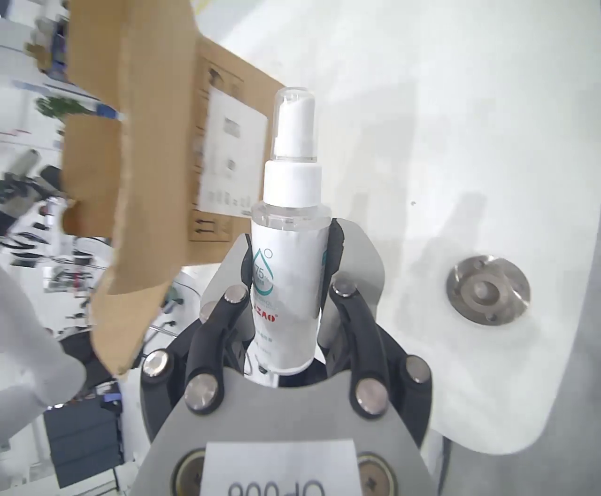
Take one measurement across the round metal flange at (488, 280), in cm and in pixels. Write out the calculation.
Physical size: about 5.3 cm
Endpoints: (488, 255), (488, 325)
Size in the image = 325 - 255 = 70 px
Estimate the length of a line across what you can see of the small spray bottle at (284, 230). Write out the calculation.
Physical size: about 3.4 cm
Endpoints: (251, 230), (327, 232)
Size in the image = sqrt((327 - 251)^2 + (232 - 230)^2) = 76 px
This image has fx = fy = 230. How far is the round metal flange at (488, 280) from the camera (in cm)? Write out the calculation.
Depth = focal length * physical size / size in the image = 230 * 5.3 / 70 = 17.4 cm
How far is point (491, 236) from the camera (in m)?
0.166
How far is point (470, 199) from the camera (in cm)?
17.6
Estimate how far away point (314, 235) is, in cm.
9.6
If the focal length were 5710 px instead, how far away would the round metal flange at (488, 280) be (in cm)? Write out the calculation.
Depth = focal length * physical size / size in the image = 5710 * 5.3 / 70 = 432.3 cm
